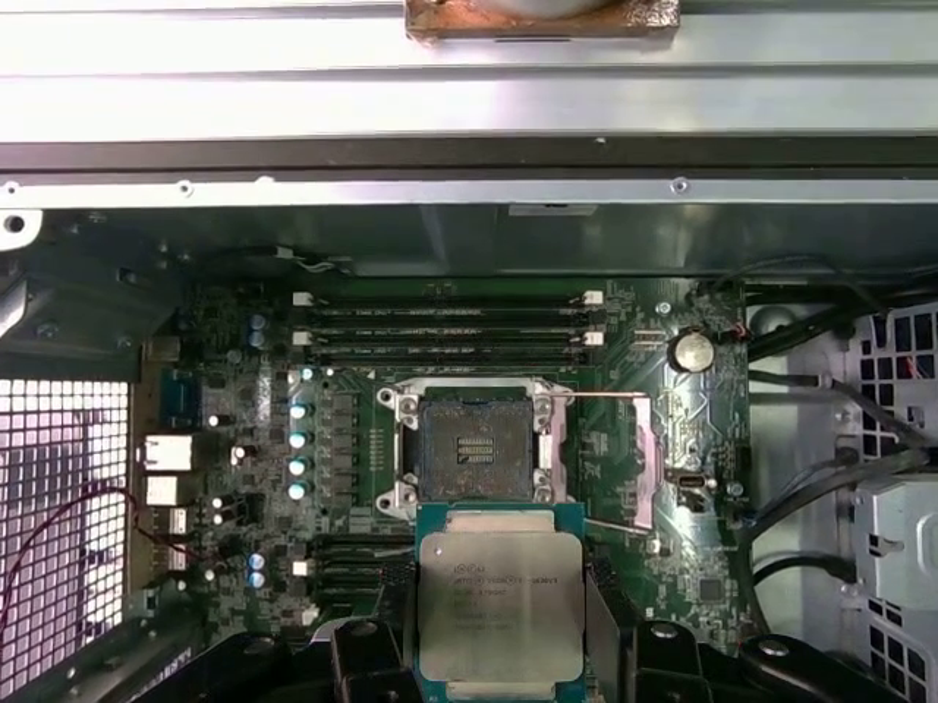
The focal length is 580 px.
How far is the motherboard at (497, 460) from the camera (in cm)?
30.3
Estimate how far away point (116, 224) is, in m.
0.210
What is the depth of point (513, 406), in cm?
30.1
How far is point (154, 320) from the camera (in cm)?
25.6
